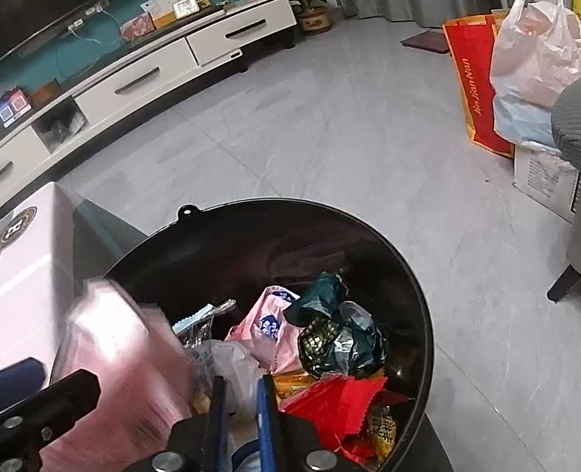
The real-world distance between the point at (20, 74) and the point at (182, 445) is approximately 2140 millimetres.
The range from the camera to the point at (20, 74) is 1470 millimetres.
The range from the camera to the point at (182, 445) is 79 millimetres.
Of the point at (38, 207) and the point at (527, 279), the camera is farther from the point at (527, 279).
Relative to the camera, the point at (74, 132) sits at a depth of 1593 millimetres.
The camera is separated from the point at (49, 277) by 293 millimetres.
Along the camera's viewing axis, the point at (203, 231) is 263 millimetres out.
